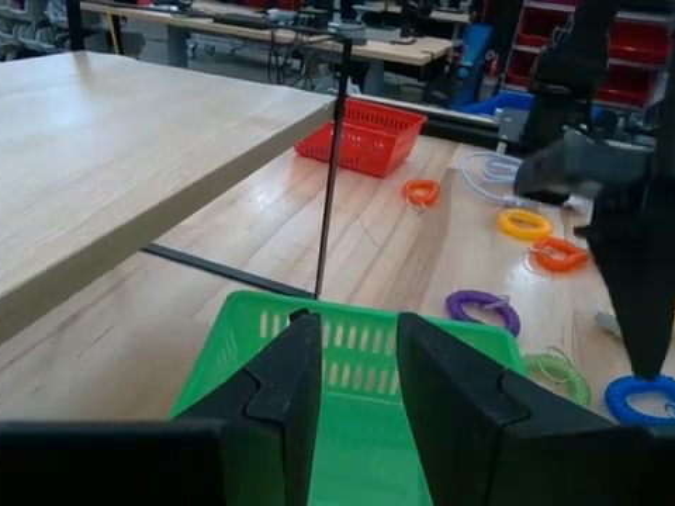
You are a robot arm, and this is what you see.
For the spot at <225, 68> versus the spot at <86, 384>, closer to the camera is the spot at <86, 384>.
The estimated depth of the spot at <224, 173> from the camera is eighteen centimetres.
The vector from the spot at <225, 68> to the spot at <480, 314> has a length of three hundred sixty-eight centimetres.
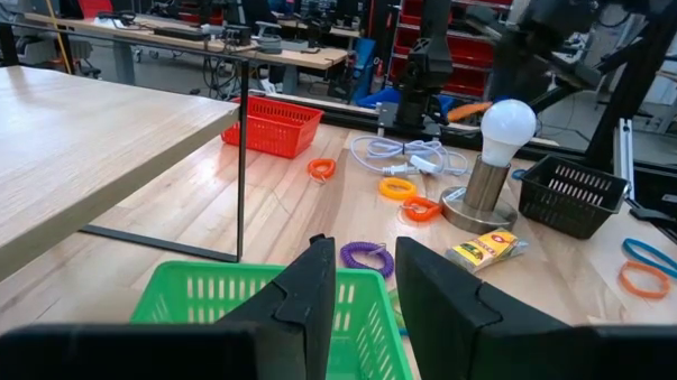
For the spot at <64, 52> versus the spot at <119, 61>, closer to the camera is the spot at <64, 52>.
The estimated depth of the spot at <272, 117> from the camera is sixty-six centimetres.
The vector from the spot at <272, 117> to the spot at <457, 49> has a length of three hundred sixty-four centimetres.
